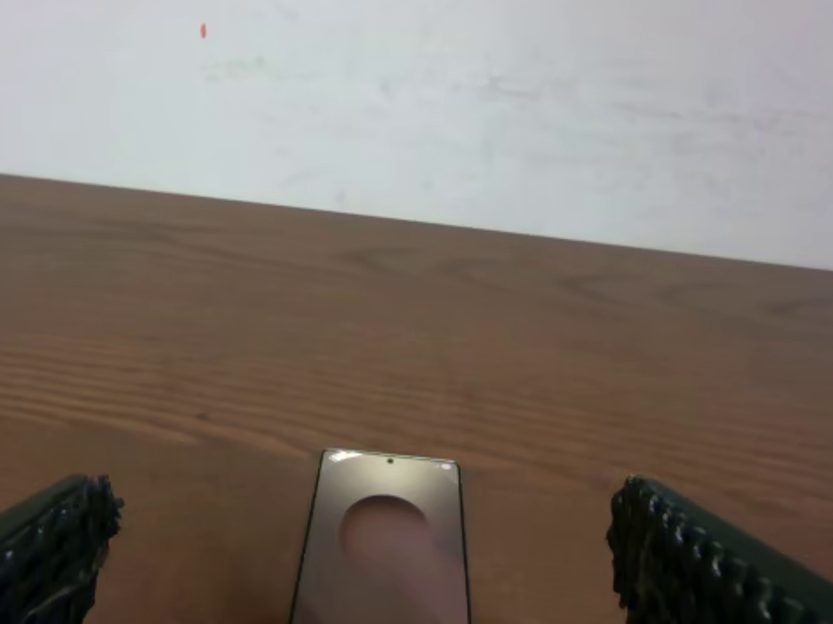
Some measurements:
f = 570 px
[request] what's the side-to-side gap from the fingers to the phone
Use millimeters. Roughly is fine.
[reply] Right by 9 millimeters.
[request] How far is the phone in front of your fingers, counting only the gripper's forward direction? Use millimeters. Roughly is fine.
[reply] 113 millimeters.
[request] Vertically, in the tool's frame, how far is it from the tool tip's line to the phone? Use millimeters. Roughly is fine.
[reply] Down by 154 millimeters.
